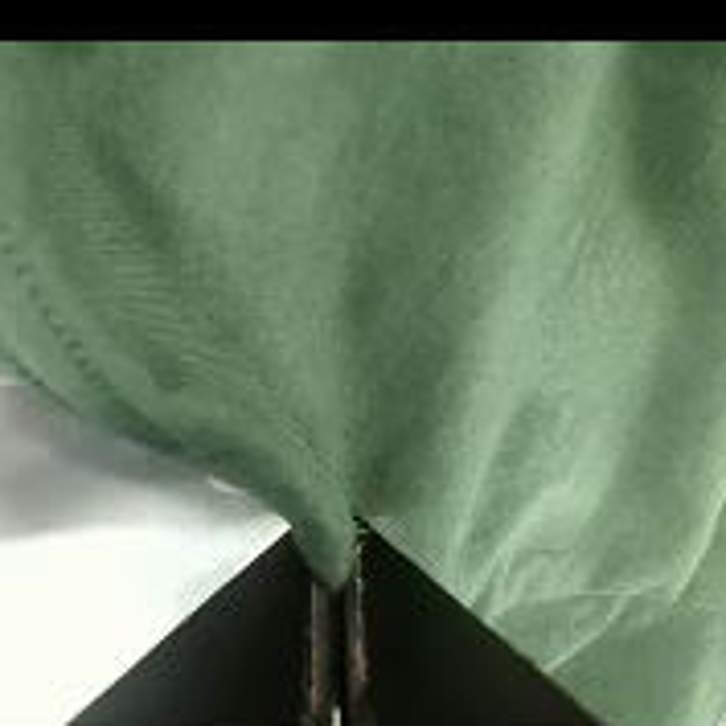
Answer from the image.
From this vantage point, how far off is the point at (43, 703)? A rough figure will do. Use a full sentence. The point at (43, 703) appears at a camera distance of 15cm.
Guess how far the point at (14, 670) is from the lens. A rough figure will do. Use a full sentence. The point at (14, 670) sits 15cm from the camera.
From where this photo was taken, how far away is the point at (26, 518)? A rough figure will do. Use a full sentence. Seen from the camera, the point at (26, 518) lies at a depth of 13cm.
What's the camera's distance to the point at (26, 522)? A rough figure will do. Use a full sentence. Seen from the camera, the point at (26, 522) lies at a depth of 13cm.
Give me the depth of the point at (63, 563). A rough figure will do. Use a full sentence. Along the camera's viewing axis, the point at (63, 563) is 14cm out.
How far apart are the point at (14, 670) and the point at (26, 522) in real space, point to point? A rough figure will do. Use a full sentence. Between the point at (14, 670) and the point at (26, 522), the distance is 3cm.
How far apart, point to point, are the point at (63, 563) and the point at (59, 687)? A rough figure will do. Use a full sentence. The vector from the point at (63, 563) to the point at (59, 687) has a length of 3cm.
